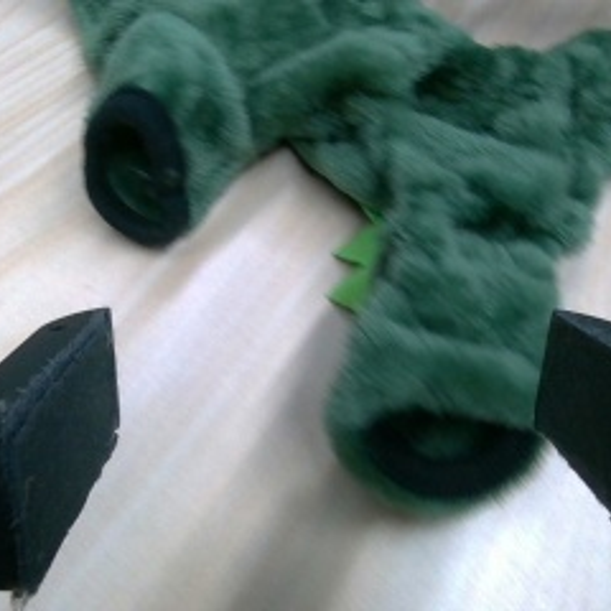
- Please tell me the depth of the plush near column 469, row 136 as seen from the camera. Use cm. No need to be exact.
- 18 centimeters
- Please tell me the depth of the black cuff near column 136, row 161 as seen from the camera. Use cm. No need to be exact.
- 17 centimeters
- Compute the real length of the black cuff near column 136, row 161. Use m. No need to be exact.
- 0.05 meters
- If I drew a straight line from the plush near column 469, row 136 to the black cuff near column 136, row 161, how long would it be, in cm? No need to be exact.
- 11 centimeters
